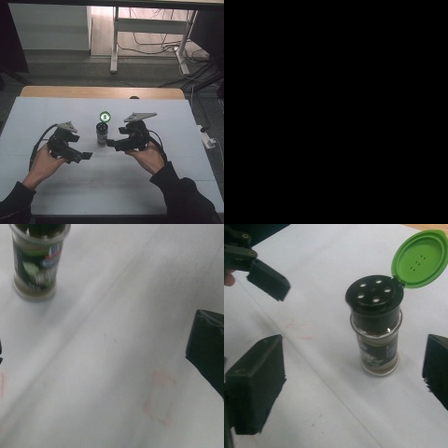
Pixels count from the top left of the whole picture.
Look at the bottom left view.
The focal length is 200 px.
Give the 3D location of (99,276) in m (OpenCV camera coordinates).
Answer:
(-0.015, -0.067, 0.230)

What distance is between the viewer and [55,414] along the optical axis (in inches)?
6.20

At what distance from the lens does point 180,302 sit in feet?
0.853

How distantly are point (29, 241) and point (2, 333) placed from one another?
83 millimetres

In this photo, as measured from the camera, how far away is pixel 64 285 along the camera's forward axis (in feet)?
0.683

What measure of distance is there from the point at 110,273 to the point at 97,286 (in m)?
0.026

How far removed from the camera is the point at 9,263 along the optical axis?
19.4 cm

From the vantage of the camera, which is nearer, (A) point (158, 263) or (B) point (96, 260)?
(B) point (96, 260)

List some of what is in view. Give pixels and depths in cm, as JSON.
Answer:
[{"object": "jar", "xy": [36, 268], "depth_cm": 14.9}]

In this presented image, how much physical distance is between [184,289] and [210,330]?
0.209 metres

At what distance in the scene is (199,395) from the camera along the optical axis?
0.217 meters

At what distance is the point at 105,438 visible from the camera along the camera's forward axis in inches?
6.51

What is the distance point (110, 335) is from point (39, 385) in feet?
0.275

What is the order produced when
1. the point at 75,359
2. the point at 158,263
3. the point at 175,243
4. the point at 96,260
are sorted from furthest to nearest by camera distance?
the point at 175,243 > the point at 158,263 > the point at 96,260 > the point at 75,359

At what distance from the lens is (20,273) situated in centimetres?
15.7

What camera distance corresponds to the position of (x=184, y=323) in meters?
0.249

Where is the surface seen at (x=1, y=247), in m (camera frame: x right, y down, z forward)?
(-0.116, -0.093, 0.198)

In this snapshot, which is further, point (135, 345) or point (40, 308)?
point (135, 345)
